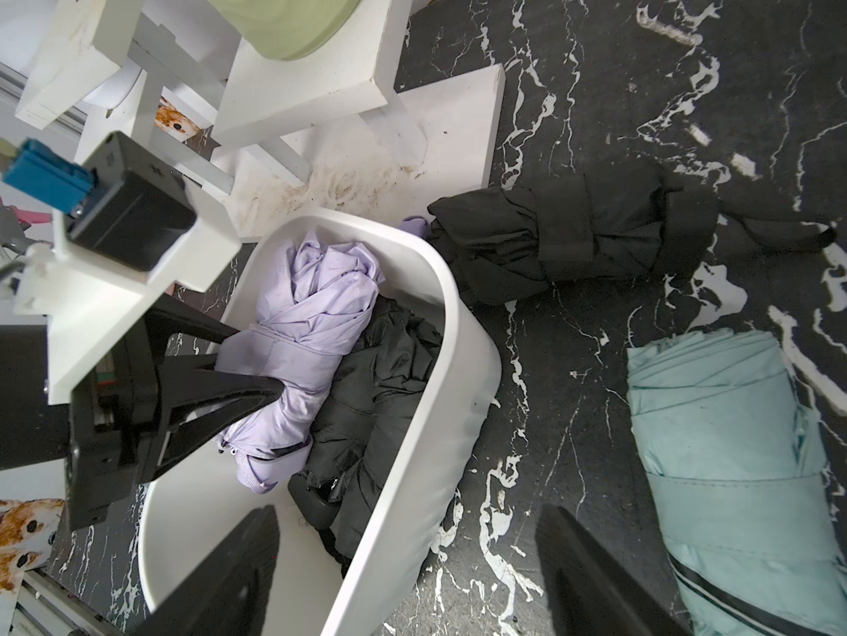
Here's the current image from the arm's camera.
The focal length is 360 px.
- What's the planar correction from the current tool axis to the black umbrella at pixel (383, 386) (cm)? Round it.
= left by 2, down by 7
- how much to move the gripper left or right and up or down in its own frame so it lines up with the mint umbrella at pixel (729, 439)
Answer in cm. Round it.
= right by 15, down by 3
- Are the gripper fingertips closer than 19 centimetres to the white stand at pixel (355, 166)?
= no
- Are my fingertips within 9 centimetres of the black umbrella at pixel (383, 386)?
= no
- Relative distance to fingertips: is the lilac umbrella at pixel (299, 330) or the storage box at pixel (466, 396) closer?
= storage box
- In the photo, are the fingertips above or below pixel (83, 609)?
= above
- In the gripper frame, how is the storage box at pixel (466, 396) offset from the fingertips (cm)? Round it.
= right by 3, down by 4, forward by 10
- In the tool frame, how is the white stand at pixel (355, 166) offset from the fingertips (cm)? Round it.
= left by 6, up by 6, forward by 36
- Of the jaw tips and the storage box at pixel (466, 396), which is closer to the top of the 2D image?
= the storage box at pixel (466, 396)
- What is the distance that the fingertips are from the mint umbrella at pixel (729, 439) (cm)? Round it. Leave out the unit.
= 16
